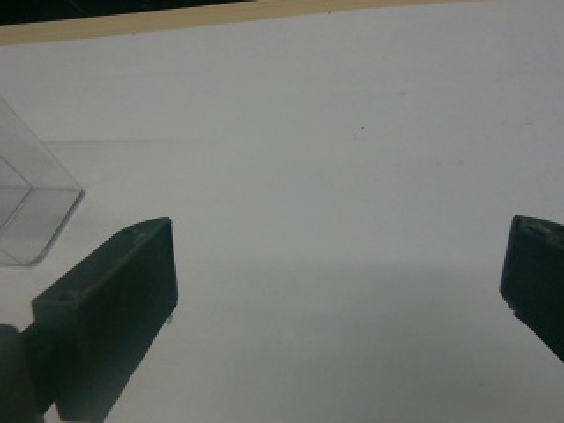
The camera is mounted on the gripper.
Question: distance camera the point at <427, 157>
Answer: 21.1 cm

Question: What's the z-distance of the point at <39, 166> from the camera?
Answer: 22.5 cm

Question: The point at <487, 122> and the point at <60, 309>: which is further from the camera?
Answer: the point at <487, 122>

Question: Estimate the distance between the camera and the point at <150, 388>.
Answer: 16.5 cm

